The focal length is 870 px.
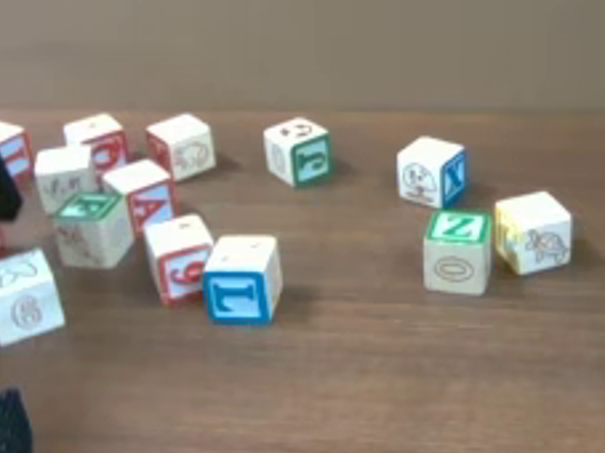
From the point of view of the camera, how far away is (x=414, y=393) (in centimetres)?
38.0

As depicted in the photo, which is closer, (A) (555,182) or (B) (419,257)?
(B) (419,257)

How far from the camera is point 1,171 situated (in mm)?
460

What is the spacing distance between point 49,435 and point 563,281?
0.807 ft

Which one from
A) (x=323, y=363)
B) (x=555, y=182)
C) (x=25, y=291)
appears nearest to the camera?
(x=323, y=363)

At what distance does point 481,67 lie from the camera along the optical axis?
0.608 meters

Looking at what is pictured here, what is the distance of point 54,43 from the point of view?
0.674m

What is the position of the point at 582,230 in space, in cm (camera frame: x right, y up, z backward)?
(15.7, -0.3, -47.1)

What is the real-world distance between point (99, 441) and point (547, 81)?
38.9 centimetres

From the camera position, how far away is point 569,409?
1.175 ft

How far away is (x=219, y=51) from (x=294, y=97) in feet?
0.209

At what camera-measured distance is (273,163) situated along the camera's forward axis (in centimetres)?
55.9

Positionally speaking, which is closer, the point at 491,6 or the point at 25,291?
the point at 25,291

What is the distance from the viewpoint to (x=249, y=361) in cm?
41.2

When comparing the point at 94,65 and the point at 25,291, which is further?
the point at 94,65

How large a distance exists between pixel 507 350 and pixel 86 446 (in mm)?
182

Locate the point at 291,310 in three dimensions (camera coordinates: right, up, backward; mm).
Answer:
(-3, -40, -440)

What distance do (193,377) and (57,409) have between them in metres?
0.057

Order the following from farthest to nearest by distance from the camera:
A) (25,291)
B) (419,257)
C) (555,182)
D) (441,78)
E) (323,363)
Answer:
(441,78) → (555,182) → (419,257) → (25,291) → (323,363)

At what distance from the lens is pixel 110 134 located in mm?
580

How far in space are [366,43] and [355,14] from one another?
23 mm

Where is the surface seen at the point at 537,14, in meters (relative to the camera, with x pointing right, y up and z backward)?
(0.164, 0.148, -0.577)

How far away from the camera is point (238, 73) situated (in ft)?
2.147
